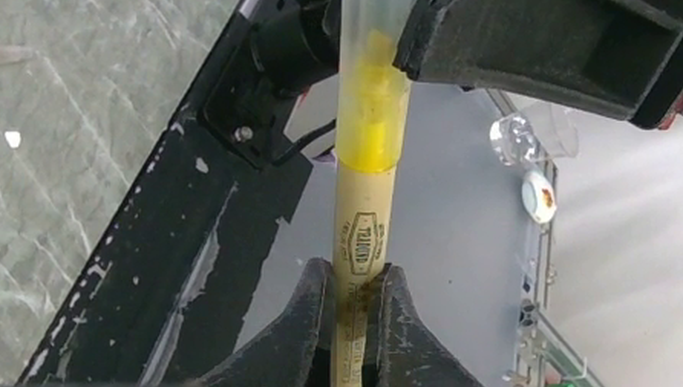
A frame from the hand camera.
Between the surface at 631,143 and the surface at 199,98, the greater distance from the camera belongs to the surface at 631,143.
Between the surface at 369,286 and the surface at 431,248, the greater distance from the camera belongs to the surface at 431,248.
Between the surface at 486,181 and the surface at 366,268, the greater distance from the camera belongs to the surface at 486,181.
As the crow flies, the surface at 366,268 to the surface at 486,181 is 72.5 cm.
The camera sees the surface at 262,39 at a depth of 53.0 cm.
